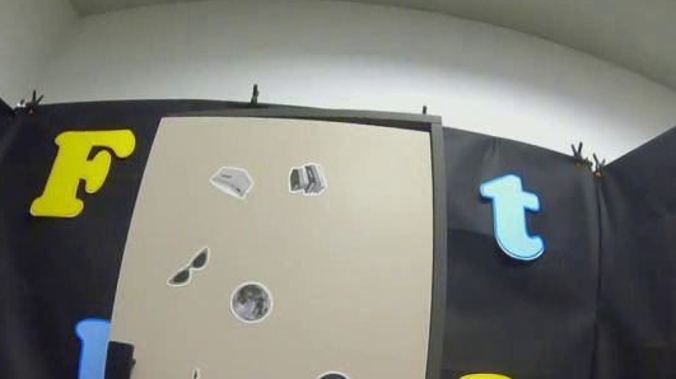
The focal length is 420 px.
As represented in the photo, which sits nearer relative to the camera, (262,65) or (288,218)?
(288,218)

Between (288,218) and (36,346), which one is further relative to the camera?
(36,346)

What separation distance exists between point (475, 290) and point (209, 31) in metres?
1.21

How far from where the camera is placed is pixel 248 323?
1.223 ft

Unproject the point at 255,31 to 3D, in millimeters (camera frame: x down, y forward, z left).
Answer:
(-618, 1263, 252)

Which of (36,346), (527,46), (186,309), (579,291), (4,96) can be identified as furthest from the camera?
(527,46)

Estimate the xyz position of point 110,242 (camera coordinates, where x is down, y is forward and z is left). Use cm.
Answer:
(11.2, 79.4, 50.0)

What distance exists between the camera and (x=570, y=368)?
2.346 feet

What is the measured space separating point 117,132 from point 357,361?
2.961ft

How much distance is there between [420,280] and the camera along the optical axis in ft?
1.26

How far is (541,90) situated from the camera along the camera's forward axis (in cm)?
118.7

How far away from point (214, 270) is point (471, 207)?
65.2 centimetres

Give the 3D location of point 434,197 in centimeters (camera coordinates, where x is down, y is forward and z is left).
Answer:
(0.7, 43.5, -10.5)

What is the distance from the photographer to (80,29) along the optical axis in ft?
4.24

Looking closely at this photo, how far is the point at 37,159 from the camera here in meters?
0.88

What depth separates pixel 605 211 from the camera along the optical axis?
2.931 feet

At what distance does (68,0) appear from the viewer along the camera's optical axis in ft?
4.24

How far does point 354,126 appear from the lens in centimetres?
48.5

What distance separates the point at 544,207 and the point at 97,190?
106.5cm

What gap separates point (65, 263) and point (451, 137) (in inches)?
38.36

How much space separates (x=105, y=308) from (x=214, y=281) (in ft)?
1.69

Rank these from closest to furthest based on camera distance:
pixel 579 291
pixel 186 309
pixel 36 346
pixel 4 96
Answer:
pixel 186 309 → pixel 36 346 → pixel 579 291 → pixel 4 96

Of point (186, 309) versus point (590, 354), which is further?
point (590, 354)
